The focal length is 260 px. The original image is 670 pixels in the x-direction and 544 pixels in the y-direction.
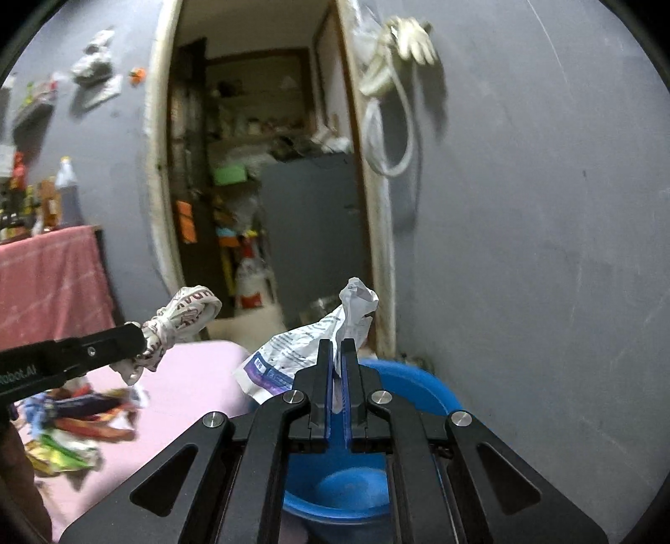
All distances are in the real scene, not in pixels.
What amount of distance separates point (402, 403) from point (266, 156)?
2.02m

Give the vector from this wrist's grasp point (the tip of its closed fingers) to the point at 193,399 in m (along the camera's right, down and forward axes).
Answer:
(-0.152, 0.094, 0.100)

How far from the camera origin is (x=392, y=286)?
901 millimetres

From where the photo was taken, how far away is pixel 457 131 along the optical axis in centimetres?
52.5

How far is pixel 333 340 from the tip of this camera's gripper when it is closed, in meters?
0.009

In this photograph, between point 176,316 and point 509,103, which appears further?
point 509,103

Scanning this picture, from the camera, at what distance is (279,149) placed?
1269mm

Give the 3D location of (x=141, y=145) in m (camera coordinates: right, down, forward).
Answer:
(-0.601, -0.422, 0.561)

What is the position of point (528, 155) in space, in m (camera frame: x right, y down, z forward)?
(0.382, -0.241, 0.349)

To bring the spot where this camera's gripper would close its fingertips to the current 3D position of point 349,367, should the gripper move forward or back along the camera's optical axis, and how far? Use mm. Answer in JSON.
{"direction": "back", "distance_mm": 30}

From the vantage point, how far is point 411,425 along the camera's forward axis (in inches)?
2.47

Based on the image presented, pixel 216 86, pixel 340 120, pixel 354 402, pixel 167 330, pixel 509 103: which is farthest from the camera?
pixel 216 86

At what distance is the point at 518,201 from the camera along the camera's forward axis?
1.354ft

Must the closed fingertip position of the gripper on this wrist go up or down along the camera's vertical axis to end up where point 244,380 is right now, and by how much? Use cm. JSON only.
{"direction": "down", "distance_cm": 2.6}

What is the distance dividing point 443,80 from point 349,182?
27.83 inches

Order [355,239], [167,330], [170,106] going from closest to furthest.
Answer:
[167,330] → [170,106] → [355,239]

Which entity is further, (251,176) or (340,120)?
(251,176)

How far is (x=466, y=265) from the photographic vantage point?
0.63 metres

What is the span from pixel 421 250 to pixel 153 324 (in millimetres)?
828

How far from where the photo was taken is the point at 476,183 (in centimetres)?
52.2

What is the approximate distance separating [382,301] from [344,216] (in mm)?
474

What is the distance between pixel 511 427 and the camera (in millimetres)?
471

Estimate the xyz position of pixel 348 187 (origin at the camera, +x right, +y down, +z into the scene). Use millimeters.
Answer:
(77, -433, 1162)

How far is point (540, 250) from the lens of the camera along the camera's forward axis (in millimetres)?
381

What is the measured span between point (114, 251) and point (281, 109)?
175.3cm

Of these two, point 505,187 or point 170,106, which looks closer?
point 505,187

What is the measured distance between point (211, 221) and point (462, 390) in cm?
153.3
